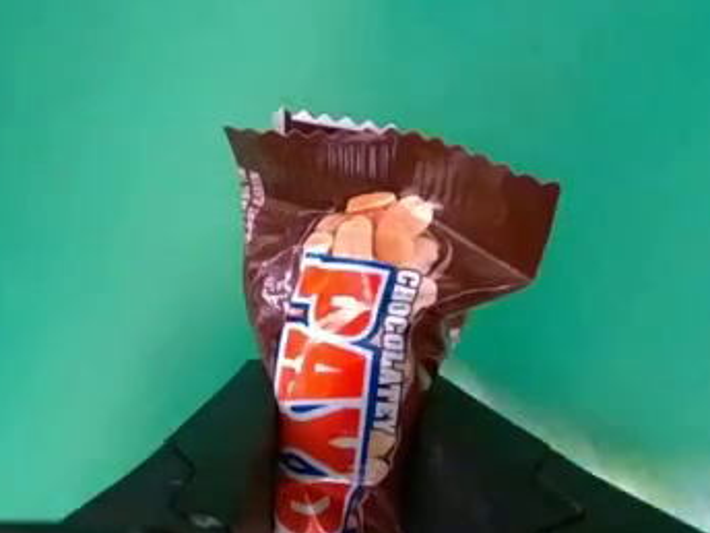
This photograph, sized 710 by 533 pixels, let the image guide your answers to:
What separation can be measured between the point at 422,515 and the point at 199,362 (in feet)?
0.34

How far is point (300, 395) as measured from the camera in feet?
0.26

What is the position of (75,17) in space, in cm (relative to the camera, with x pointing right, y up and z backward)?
(-7.5, 6.7, -17.1)

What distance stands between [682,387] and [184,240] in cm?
13.3

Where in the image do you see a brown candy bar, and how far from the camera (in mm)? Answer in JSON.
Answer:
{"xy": [360, 393], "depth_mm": 80}

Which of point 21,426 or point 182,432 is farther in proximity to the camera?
point 21,426

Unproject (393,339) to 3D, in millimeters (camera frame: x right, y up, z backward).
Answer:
(4, -9, -80)

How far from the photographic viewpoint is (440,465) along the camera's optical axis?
7.8 centimetres

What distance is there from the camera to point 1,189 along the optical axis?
17.1cm

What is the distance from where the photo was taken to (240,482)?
0.07m

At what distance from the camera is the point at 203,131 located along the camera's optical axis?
0.17m

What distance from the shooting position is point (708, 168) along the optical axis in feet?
0.60

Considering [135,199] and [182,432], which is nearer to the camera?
[182,432]

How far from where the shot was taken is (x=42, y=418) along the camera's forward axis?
0.17 meters

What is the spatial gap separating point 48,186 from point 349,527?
5.22 inches

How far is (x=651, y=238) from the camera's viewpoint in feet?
0.60
